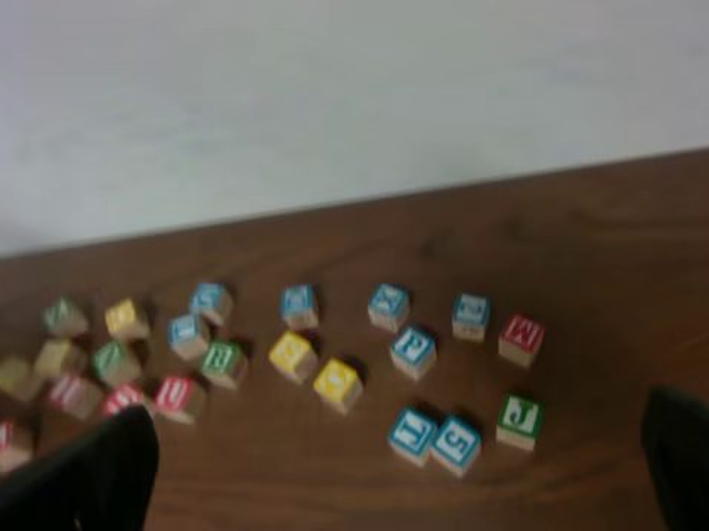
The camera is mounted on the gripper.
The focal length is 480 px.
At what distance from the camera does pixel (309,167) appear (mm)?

around 552 mm

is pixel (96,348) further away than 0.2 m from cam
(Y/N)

Y

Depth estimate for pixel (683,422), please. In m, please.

around 0.08 m

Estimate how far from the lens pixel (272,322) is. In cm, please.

around 51 cm

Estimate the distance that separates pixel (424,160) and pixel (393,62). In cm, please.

around 12 cm

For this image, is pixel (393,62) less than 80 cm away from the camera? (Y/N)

Y

